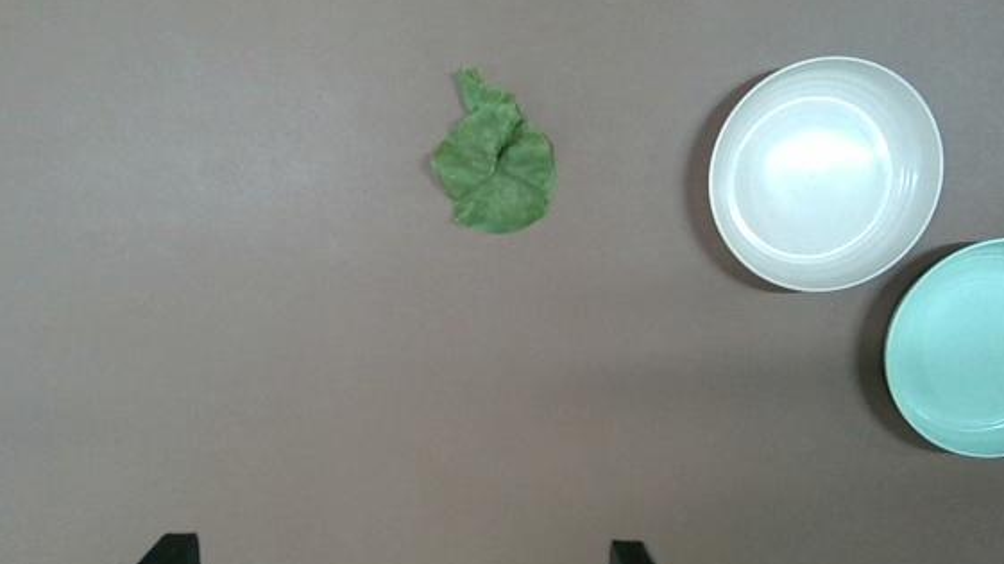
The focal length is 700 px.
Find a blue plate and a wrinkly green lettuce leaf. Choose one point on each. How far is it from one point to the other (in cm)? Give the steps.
Blue plate: at (951, 344), depth ≈ 61.8 cm
Wrinkly green lettuce leaf: at (493, 162), depth ≈ 60.2 cm
Offset across the image ≈ 44.3 cm
Depth offset = 61.8 - 60.2 = 1.6 cm
Distance = √(offset across the image² + depth offset²) = √(44.3² + 1.6²) = 44.3 cm
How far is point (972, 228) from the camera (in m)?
0.614
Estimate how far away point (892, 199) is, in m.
0.599
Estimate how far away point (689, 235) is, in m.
0.623
